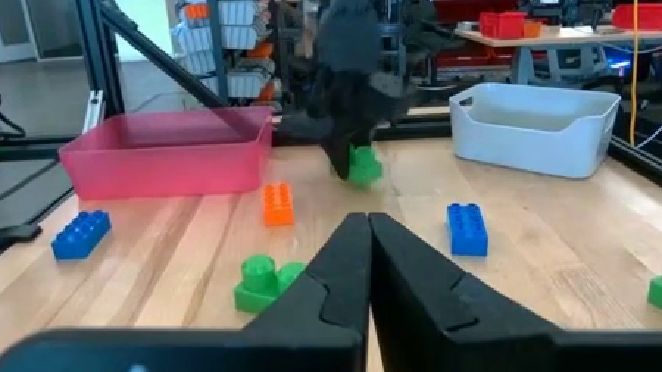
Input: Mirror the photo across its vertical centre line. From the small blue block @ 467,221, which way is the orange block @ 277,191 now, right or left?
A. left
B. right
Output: B
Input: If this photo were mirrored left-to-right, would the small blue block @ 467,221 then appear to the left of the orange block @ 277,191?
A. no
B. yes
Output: B
